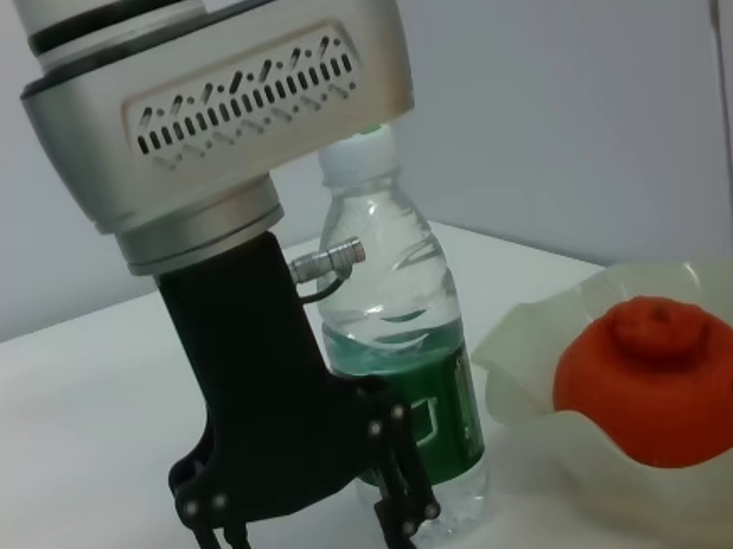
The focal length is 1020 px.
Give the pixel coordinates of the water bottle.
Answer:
(403, 354)

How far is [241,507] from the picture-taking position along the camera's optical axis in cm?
34.0

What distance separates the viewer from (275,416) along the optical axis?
0.335 meters

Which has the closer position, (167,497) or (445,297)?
(445,297)

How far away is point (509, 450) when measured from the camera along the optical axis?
0.510 meters

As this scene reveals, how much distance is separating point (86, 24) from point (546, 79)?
0.494 meters

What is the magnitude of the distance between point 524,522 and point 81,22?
0.284m

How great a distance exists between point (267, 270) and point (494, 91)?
501 millimetres

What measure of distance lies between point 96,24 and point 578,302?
0.331 metres

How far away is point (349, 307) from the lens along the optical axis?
0.419 meters

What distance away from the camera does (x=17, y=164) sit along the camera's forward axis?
32.69 inches

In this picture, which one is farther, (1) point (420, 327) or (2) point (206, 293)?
(1) point (420, 327)

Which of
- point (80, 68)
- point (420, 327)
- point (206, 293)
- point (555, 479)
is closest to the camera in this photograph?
point (80, 68)

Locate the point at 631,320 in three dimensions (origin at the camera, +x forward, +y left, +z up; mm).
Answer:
(464, -118, -21)

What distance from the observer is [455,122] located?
2.785 feet

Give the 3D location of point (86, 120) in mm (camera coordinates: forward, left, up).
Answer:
(285, 79, 44)

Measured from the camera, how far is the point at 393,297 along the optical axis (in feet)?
1.365

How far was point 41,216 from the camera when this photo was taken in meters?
0.848
